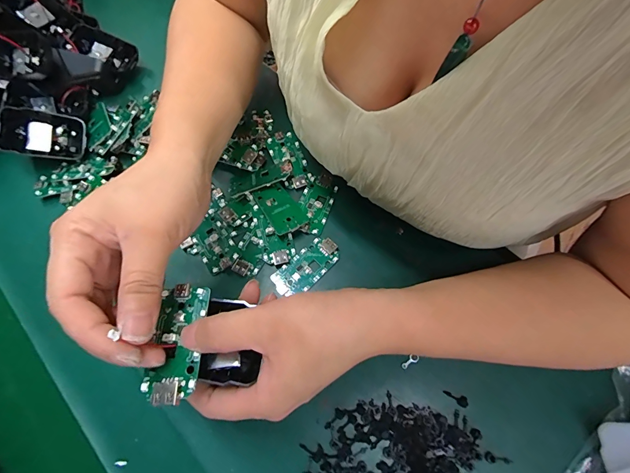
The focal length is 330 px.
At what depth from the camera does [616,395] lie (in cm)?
24.0

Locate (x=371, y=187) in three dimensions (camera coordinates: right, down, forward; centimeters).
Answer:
(3.9, -3.3, 22.9)

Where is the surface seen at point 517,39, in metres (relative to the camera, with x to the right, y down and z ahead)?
(0.076, -0.074, 0.124)

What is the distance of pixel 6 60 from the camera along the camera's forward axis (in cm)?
35.3

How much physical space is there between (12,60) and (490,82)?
0.458 m

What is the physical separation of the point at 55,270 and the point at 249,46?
22.6 cm

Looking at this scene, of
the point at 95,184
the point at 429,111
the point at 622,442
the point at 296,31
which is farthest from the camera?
the point at 95,184

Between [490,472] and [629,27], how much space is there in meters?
0.260

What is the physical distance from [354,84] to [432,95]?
0.189 feet

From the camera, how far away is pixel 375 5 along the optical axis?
165 millimetres

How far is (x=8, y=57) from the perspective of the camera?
1.156 feet

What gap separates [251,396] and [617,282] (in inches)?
8.59

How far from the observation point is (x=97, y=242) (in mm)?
175

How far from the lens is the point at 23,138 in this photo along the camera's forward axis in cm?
33.5

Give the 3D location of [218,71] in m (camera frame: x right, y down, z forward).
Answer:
(-0.074, -0.127, 0.259)

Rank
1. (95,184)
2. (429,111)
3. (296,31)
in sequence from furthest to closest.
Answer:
(95,184)
(296,31)
(429,111)

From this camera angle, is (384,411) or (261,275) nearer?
(384,411)

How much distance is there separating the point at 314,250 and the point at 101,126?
0.259 m

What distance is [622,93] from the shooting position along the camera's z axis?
0.120 m

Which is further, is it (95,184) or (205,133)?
(95,184)

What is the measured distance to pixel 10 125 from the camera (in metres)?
0.327

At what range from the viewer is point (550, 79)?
0.424ft

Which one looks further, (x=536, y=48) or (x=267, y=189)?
(x=267, y=189)
